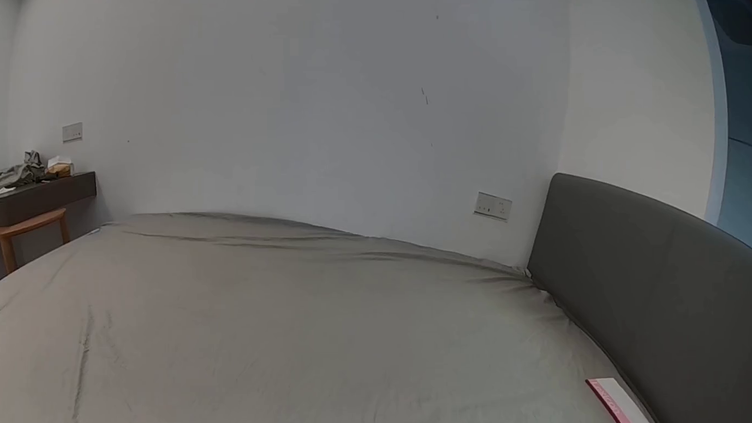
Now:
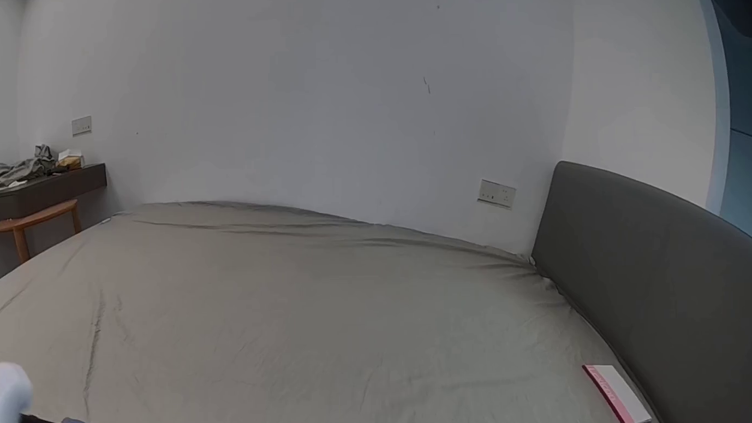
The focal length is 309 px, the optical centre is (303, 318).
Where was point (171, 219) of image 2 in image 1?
[162, 230]
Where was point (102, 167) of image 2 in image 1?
[92, 176]
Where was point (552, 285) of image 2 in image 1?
[549, 297]
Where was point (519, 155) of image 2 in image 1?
[516, 167]
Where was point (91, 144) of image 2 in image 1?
[82, 151]
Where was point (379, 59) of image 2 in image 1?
[376, 69]
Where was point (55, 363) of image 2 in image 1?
[41, 386]
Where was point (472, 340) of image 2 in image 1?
[477, 358]
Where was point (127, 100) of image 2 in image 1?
[119, 106]
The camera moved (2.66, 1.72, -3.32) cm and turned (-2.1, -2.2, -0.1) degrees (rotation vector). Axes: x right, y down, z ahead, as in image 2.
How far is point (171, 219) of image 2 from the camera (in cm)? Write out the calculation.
Match in image 1: (162, 230)
Lens distortion: too large to triangulate
Depth by eye ≈ 120.0 cm
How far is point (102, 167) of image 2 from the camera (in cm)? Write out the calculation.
Match in image 1: (92, 176)
Lens distortion: too large to triangulate
Depth by eye ≈ 136.9 cm
